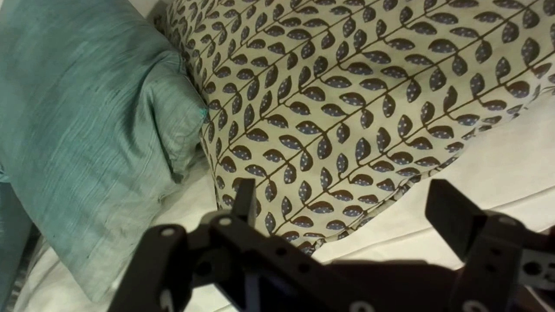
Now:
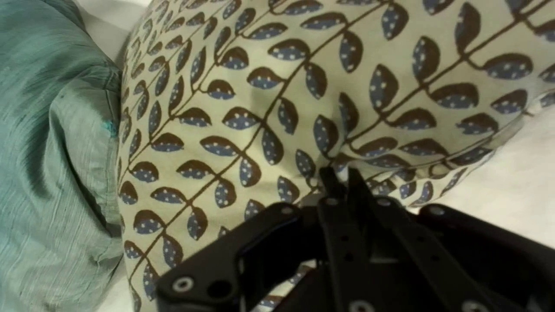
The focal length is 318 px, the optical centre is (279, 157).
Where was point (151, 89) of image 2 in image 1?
[243, 94]
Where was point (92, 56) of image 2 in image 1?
[158, 38]
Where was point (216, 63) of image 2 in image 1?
[299, 91]
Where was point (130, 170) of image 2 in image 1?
[230, 149]
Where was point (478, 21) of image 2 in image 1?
[456, 99]
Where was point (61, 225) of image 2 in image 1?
[146, 175]
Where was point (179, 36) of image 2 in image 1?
[265, 56]
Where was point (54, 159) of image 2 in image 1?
[147, 127]
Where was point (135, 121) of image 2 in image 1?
[231, 114]
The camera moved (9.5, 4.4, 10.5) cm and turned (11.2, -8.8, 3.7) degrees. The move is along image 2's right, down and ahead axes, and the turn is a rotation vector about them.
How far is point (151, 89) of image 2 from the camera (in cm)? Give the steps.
Match in image 1: (243, 94)
Lens distortion: small
Corrected for the turn = (243, 94) rotated by (-11.2, 8.8, -3.7) degrees = (290, 158)
Shift in x = 290 − 151 = 139 px
Pixels from centre = 290 − 279 = 11 px
Depth = (focal length × move right − pixels from centre × move ahead) / shift = (318 × 9.5 − 11 × 10.5) / 139 = (3021 − 115.5) / 139 = 2905.5 / 139 = 20.9 cm
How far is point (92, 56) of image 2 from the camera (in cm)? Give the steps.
Match in image 1: (158, 38)
Lens distortion: small
Corrected for the turn = (158, 38) rotated by (-11.2, 8.8, -3.7) degrees = (211, 114)
Shift in x = 211 − 92 = 119 px
Pixels from centre = 211 − 279 = -68 px
Depth = (focal length × move right − pixels from centre × move ahead) / shift = (318 × 9.5 − (-68) × 10.5) / 119 = (3021 − (-714)) / 119 = 3735 / 119 = 31.4 cm
